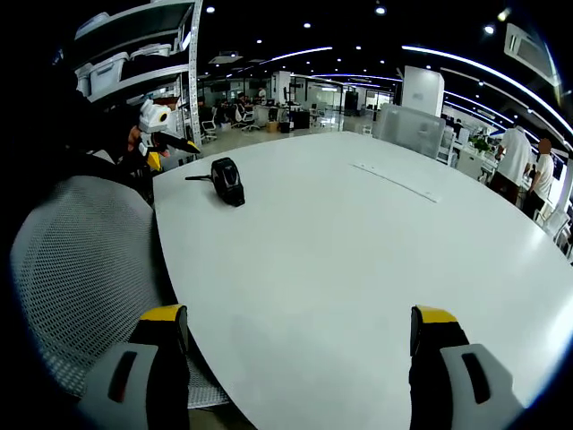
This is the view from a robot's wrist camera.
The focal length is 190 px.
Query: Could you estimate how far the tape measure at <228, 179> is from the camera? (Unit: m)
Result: Around 0.363 metres
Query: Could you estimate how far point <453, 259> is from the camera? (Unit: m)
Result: Around 0.257 metres
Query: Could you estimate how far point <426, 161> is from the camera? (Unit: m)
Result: Around 0.771 metres
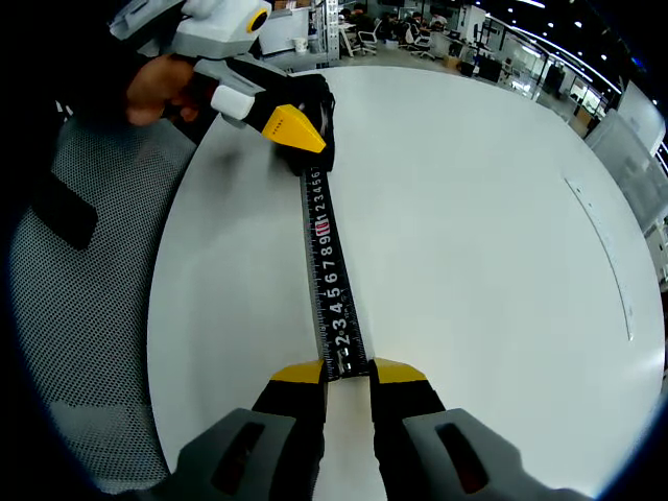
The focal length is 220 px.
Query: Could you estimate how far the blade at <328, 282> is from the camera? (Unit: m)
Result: Around 0.138 metres
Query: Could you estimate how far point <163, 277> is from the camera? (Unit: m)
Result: Around 0.157 metres
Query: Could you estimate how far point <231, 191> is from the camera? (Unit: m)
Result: Around 0.198 metres
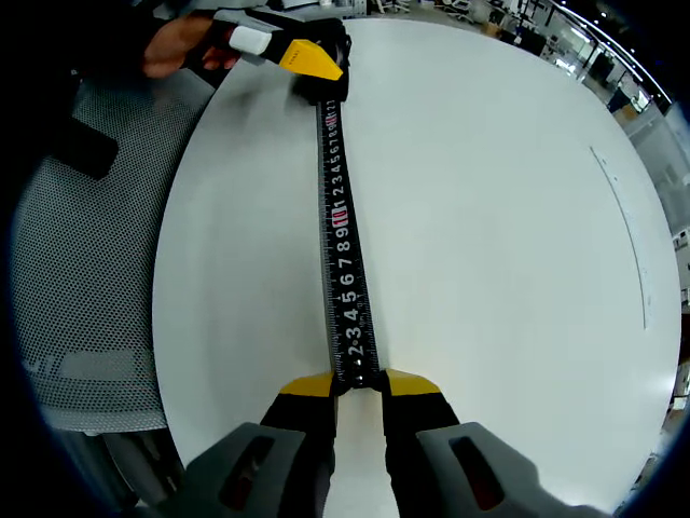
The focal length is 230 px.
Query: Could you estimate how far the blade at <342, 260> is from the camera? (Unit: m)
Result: Around 0.128 metres
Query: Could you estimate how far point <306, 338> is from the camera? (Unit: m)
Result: Around 0.133 metres
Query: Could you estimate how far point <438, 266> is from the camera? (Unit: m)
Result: Around 0.140 metres
